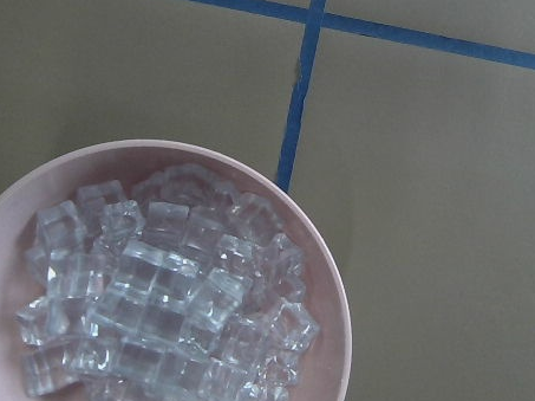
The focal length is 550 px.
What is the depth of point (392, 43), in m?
0.37
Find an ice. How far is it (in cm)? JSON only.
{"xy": [46, 373], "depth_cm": 30.6}
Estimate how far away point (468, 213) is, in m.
0.37
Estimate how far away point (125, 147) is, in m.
0.27
